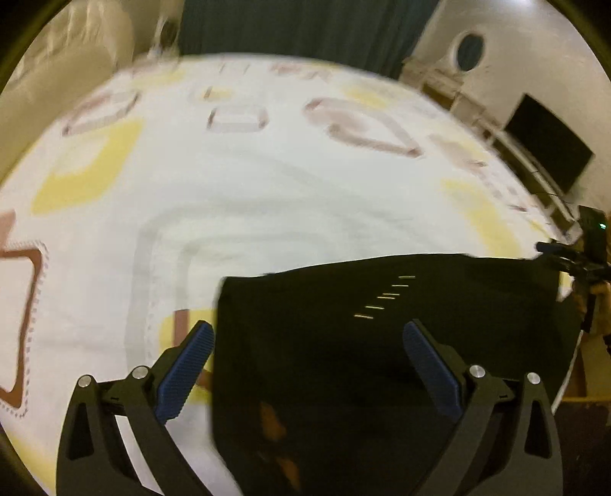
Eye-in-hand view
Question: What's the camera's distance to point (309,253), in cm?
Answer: Its depth is about 22.5 cm.

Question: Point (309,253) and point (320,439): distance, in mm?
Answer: Straight line: 163 mm.

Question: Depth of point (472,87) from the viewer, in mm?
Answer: That's 1484 mm.

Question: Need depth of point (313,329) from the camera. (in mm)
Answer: It's about 166 mm away.

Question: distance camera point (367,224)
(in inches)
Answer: Close to 10.5 in.

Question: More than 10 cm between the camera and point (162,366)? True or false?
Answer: False

